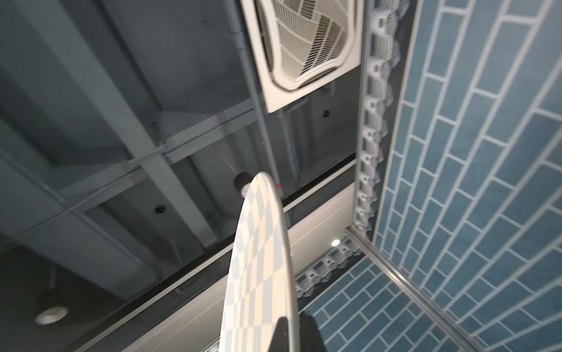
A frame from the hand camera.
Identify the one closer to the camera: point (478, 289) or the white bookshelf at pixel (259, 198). I can't find the white bookshelf in this picture.
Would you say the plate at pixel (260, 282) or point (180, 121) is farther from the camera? That would be point (180, 121).
